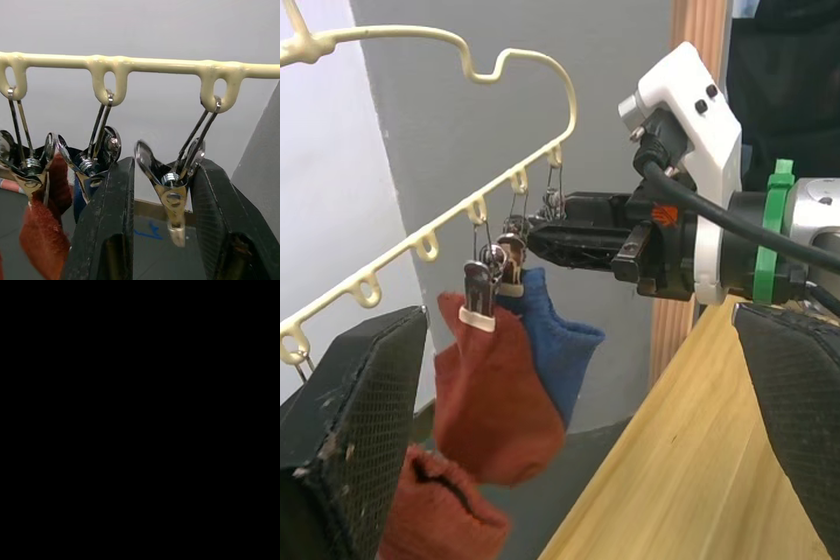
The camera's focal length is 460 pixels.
The z-distance from the camera to the blue sock at pixel (554, 345) is 25 cm.
The black chair at pixel (805, 70) lies at roughly 94 cm from the camera.
Measured from the camera, pixel (696, 405) is 43 cm away.
Looking through the camera, pixel (678, 487) is about 36 cm away.
The distance from the camera to pixel (391, 318) is 9 cm.
Given pixel (808, 218) and pixel (747, 457), the farther one from the lens is pixel (747, 457).
Of pixel (353, 343) and pixel (559, 411), the lower depth value goes to pixel (353, 343).
The distance of the blue sock at pixel (554, 345) from pixel (808, 218) is about 14 cm.
